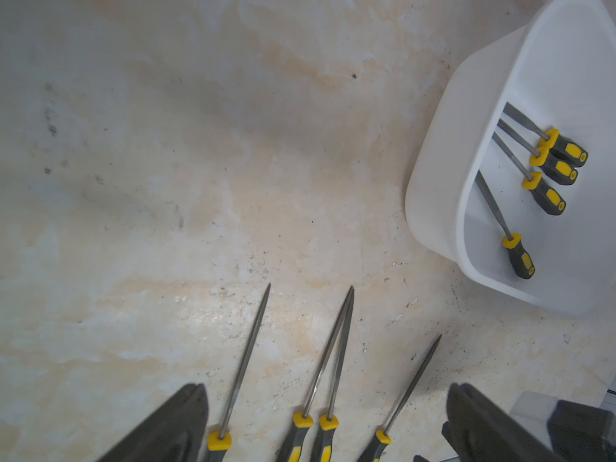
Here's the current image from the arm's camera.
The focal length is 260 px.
distance camera pixel <412, 227>
Answer in centimetres.
roughly 19.6 cm
Estimate the distance from the camera to pixel <498, 357>. Answer in centimetres.
roughly 31.6 cm
How far back from the lens is pixel <435, 289> (centimetres)?
roughly 24.4 cm
Checking: how far is pixel <409, 262> from my camera right now (centimetres)?
roughly 22.4 cm
Along the viewing direction, how far away is pixel <465, 447> (centimetres)?
roughly 7.4 cm
Say whether pixel <586, 137> sits closer to the lens than pixel <299, 65> does. Write 1 for yes and 0 for no.
0
What's the as-the-crow-flies distance from pixel <465, 447> to pixel <299, 65> (centimetres)?
roughly 18.1 cm
